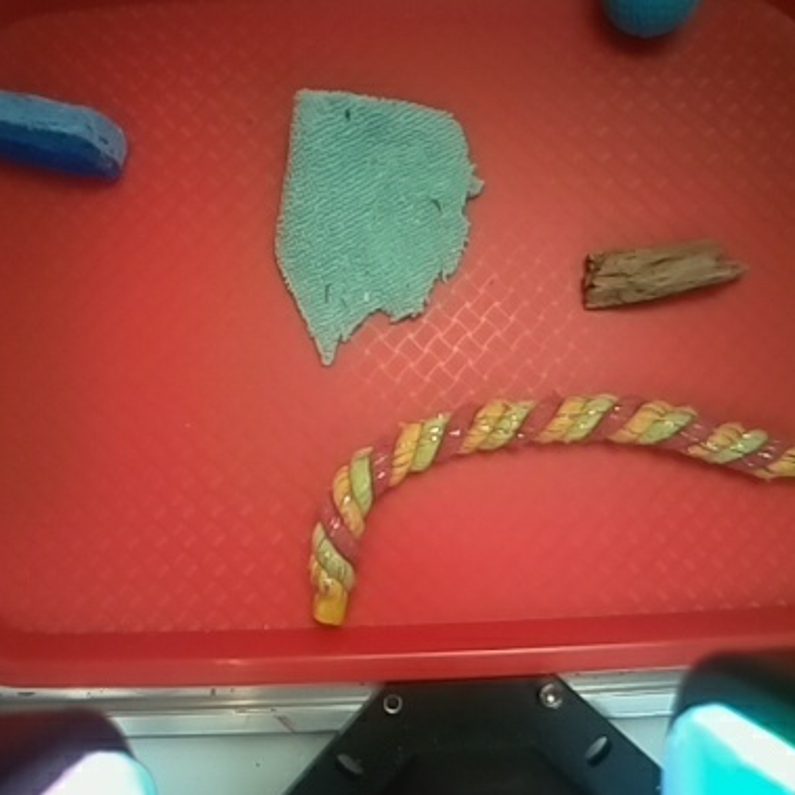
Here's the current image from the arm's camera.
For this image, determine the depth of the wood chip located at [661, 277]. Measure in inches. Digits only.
10.5
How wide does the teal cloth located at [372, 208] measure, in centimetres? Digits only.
7.4
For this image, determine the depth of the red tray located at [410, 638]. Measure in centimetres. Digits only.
25.9
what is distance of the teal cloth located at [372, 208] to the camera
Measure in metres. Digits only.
0.269
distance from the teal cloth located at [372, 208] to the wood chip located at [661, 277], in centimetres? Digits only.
11.6
